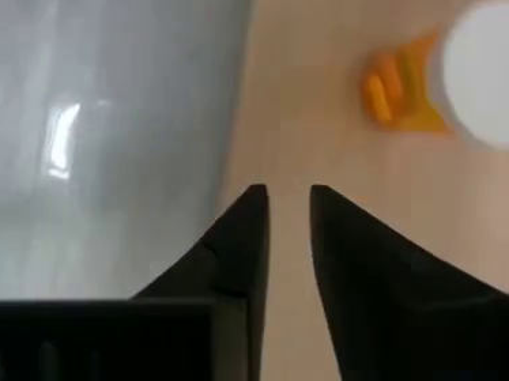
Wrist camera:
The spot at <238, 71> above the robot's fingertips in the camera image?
Yes.
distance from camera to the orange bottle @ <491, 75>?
About 5.3 in.
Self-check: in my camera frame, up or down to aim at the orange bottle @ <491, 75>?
Up.
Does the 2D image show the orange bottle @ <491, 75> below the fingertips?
No.
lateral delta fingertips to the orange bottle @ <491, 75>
Right: 2.4 in.
